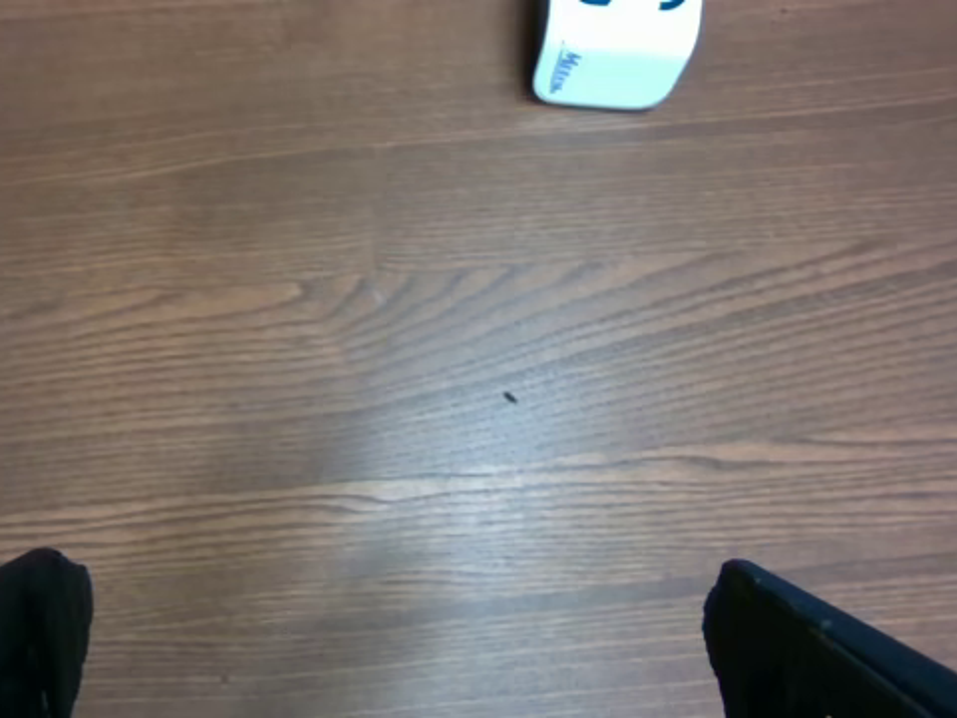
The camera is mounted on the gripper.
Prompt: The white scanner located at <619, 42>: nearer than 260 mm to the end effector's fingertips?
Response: no

